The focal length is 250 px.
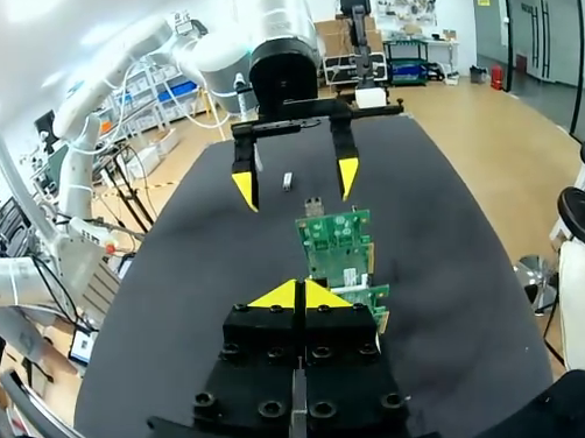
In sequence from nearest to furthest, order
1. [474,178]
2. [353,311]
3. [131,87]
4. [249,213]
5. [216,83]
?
[353,311] → [216,83] → [249,213] → [474,178] → [131,87]

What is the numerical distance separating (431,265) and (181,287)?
1.268ft

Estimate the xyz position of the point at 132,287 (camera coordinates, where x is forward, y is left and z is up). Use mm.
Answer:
(389, 309, -138)

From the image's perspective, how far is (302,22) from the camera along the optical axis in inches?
10.00

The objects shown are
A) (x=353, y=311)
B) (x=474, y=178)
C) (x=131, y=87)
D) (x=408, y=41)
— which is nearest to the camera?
(x=353, y=311)

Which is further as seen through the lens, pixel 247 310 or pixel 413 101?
pixel 413 101

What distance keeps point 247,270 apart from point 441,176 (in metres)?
0.401

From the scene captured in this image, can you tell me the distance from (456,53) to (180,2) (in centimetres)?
472.7

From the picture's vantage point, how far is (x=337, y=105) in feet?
0.788

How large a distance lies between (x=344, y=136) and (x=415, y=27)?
4.159m

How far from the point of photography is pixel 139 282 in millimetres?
395

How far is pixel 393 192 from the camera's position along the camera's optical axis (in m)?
0.424

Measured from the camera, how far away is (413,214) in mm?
373

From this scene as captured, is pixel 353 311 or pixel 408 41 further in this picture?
pixel 408 41

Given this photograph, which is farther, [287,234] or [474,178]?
[474,178]

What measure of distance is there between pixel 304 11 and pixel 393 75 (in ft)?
11.495

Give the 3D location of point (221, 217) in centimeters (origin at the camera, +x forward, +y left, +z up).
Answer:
(48.4, 14.2, 0.2)

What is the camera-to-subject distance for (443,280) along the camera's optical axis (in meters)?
0.276

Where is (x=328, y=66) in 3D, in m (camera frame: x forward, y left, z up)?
(2.788, -0.448, 2.008)

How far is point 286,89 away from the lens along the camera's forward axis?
0.227 meters

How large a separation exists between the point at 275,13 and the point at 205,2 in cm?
402.9

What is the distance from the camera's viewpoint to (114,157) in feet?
3.809

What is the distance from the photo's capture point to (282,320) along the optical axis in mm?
80
